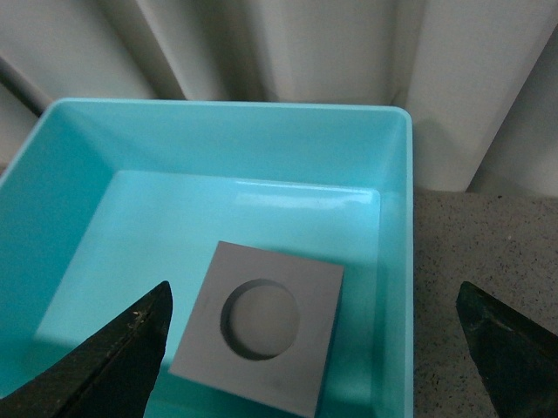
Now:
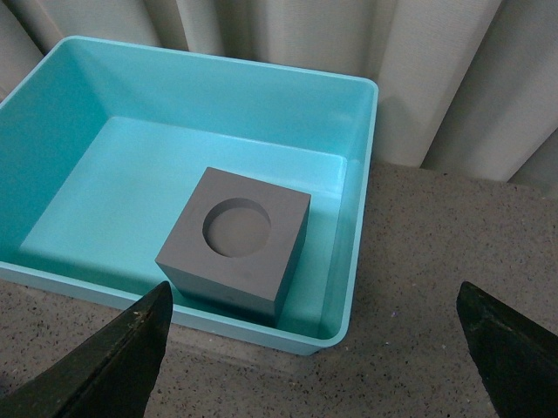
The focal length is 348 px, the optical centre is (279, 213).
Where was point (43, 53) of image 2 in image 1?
[39, 115]
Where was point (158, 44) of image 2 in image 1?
[150, 93]
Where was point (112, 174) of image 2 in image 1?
[122, 239]
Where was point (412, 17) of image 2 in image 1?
[448, 31]
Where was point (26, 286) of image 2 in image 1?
hidden
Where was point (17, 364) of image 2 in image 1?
out of view
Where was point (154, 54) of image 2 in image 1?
[150, 107]
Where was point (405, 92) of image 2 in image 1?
[444, 116]
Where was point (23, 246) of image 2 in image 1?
[40, 331]
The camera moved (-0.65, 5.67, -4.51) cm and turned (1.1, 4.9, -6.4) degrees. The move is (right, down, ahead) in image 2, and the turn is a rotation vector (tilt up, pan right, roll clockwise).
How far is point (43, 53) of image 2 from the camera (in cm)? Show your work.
In image 1: (39, 115)
Lens distortion: small
With the camera's turn undone = (39, 115) rotated by (-1.1, -4.9, 6.4) degrees = (7, 87)
Shift in x = 7 - 43 = -36 px
Pixels from centre = 7 - 279 = -272 px
Depth = (focal length * move right - pixels from centre * move ahead) / shift = (348 * (-0.65) - (-272) * (-4.51)) / (-36) = (-226.2 - 1226.72) / (-36) = -1452.92 / (-36) = 40.4 cm
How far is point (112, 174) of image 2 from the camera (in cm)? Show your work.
In image 1: (122, 239)
Lens distortion: small
With the camera's turn undone = (122, 239) rotated by (-1.1, -4.9, 6.4) degrees = (82, 227)
Shift in y = 227 - 174 = 53 px
Pixels from centre = 227 - 213 = 14 px
Depth = (focal length * move down - pixels from centre * move ahead) / shift = (348 * 5.67 - 14 * (-4.51)) / 53 = (1973.16 - (-63.14)) / 53 = 2036.3 / 53 = 38.4 cm
